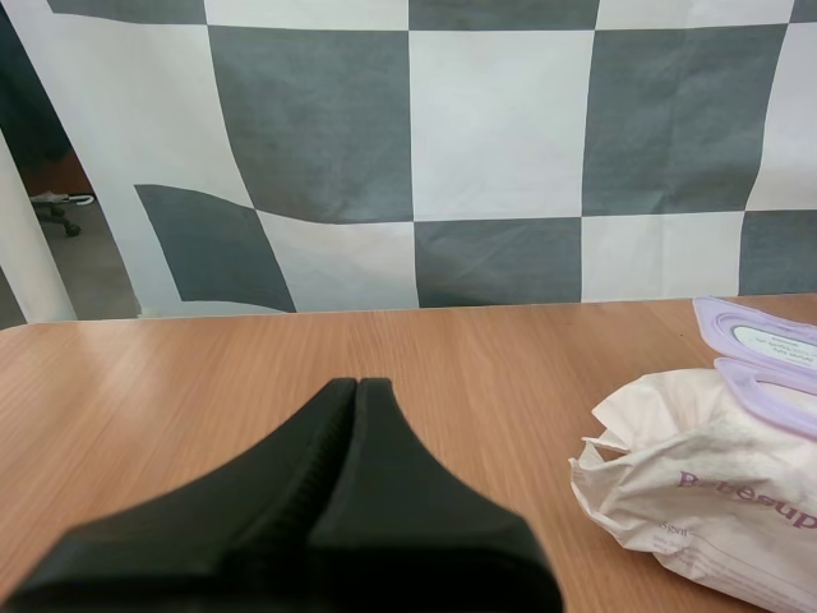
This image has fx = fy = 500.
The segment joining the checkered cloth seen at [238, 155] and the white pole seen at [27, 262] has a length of 21.2 centimetres.
